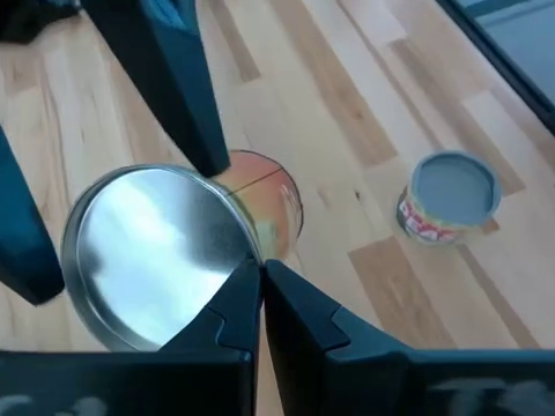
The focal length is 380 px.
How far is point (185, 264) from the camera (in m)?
0.123
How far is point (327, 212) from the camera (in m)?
0.357
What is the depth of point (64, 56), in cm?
49.0
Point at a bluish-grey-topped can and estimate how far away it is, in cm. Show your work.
Position in the image: (451, 195)
Edges: (425, 242), (474, 157)
Size in the image = √((474 - 425)² + (242 - 157)²) = 98 px
Physical size ≈ 7.9 cm
Depth = focal length · physical size / size in the image = 380 · 7.9 / 98 = 30.6 cm
